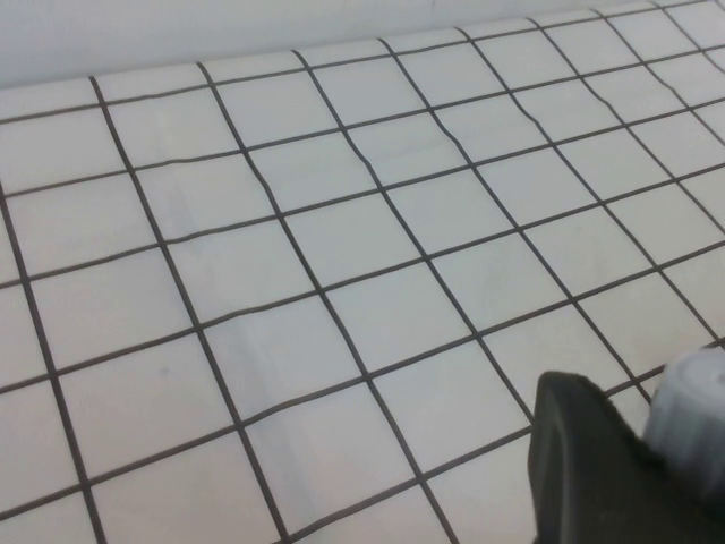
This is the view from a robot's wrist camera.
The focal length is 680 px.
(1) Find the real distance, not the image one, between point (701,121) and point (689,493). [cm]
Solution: 31.7 cm
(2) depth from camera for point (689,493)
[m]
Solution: 0.098 m
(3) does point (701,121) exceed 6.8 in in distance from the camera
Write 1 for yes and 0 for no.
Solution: 1
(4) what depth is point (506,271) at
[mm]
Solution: 280 mm
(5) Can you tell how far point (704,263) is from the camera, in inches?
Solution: 11.9 in
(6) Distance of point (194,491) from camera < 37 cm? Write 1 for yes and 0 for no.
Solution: 1
